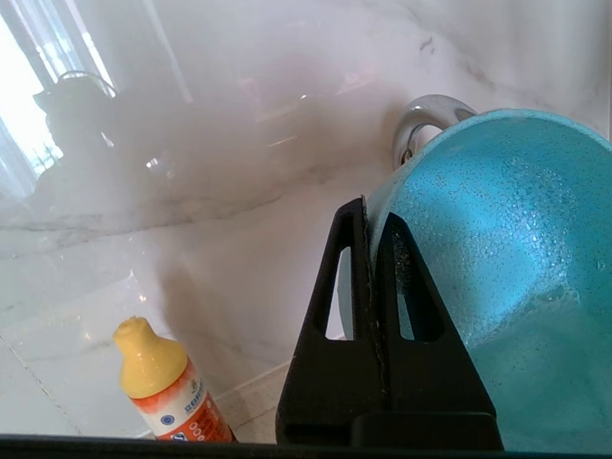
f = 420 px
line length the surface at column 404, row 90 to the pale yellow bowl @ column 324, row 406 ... no pale yellow bowl in view
